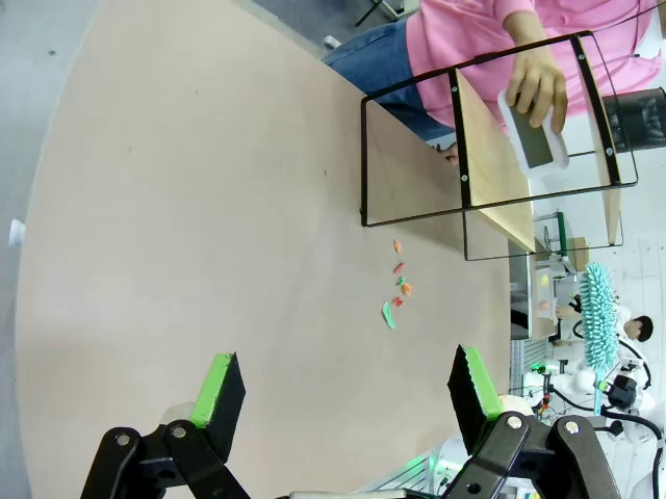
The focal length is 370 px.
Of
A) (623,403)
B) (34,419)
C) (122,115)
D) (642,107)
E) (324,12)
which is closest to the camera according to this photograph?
(34,419)

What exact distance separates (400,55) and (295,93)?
0.309 m

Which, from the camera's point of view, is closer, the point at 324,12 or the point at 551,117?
the point at 551,117

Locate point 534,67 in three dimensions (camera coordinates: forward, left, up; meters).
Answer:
(0.396, -0.252, 0.263)

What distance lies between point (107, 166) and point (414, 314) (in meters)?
0.494

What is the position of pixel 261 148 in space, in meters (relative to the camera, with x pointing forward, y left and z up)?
(0.374, 0.083, 0.126)

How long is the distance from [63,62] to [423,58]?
86.1 cm

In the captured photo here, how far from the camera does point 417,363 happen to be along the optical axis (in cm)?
60.0

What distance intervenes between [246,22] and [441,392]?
67.5cm

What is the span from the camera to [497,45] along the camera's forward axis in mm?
515

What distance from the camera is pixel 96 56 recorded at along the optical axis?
22.9 centimetres

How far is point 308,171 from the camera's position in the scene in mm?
429

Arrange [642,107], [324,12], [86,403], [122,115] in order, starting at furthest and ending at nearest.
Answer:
[324,12], [642,107], [122,115], [86,403]

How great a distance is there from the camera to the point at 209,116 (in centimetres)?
32.3

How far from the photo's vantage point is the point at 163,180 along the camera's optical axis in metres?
0.283

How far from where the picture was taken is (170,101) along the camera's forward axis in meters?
0.289

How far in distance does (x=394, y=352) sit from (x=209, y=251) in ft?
1.082

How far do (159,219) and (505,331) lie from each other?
3.494 feet

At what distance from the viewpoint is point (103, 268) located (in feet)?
0.776

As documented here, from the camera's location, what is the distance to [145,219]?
0.876ft

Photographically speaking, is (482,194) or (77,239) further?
(482,194)

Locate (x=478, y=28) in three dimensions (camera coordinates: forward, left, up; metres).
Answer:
(0.513, -0.231, 0.404)

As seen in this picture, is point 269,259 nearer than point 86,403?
No
